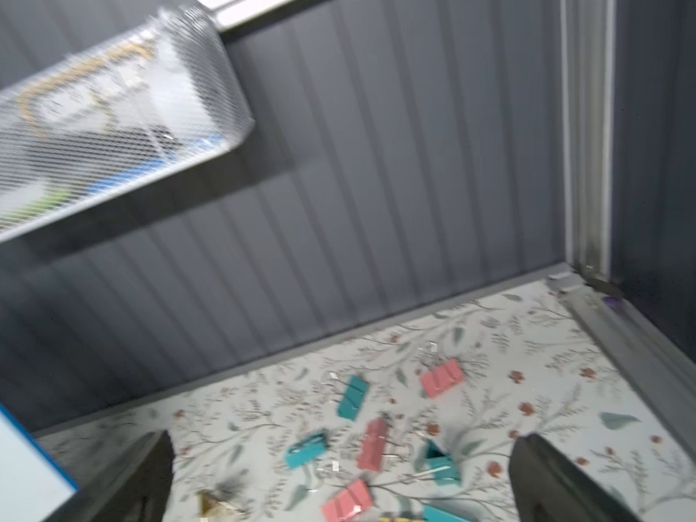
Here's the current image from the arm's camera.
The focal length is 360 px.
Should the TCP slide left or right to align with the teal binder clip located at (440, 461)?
right
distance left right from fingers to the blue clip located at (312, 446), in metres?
0.042 m left
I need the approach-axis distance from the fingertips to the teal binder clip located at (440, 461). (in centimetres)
17.0 cm
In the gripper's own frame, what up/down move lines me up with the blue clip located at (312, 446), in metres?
0.314 m down
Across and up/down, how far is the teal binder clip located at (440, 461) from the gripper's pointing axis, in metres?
0.093 m right, then 0.250 m down
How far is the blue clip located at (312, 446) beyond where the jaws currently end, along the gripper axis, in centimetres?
23.2 cm
